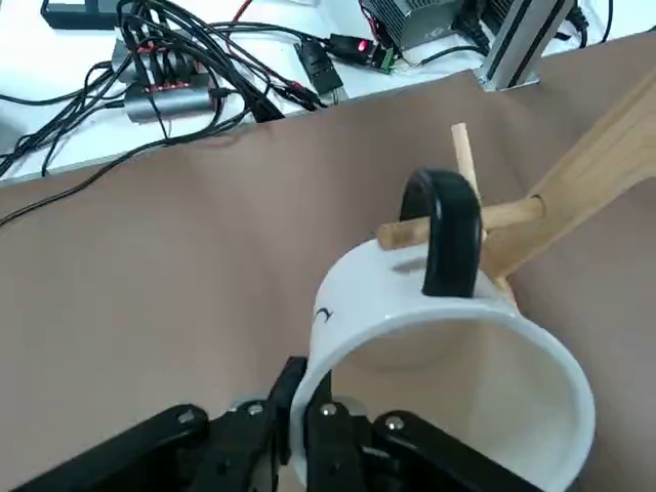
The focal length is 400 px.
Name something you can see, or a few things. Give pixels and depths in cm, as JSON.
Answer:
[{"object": "white mug", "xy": [440, 359], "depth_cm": 20.0}]

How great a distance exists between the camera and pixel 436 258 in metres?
0.114

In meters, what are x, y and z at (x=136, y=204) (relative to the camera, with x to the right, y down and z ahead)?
(-0.206, -0.050, 0.422)

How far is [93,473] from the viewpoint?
0.085 metres

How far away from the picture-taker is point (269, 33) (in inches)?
20.48

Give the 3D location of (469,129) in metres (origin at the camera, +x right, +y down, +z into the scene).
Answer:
(0.163, -0.142, 0.459)

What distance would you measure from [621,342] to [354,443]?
1.287 ft

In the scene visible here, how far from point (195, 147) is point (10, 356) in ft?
0.890

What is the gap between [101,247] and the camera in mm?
403

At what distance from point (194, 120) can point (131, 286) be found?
0.680 ft

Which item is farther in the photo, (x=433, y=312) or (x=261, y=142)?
(x=261, y=142)

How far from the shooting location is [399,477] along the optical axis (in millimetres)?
100

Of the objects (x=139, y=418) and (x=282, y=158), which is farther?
(x=282, y=158)

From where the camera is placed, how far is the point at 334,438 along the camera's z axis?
95mm

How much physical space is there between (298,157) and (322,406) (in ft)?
1.195

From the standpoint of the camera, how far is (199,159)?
44.3 centimetres

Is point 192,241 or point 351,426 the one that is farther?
point 192,241

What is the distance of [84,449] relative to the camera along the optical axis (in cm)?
33.6
